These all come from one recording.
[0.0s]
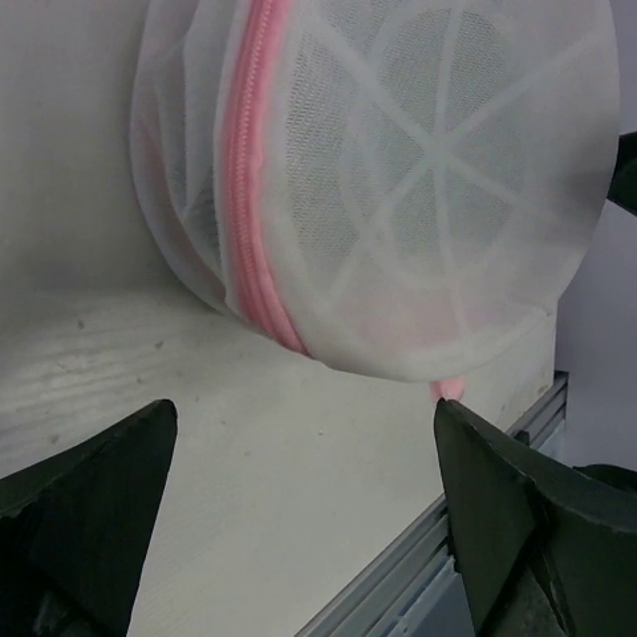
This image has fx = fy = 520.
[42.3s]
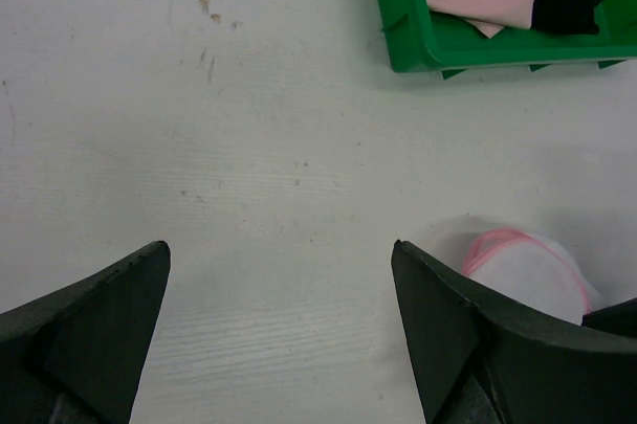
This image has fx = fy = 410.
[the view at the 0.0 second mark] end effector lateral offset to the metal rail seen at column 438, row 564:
right 3.7 inches
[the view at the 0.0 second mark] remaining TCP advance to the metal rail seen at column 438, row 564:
2.3 inches
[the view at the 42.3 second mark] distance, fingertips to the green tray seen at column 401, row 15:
9.9 inches
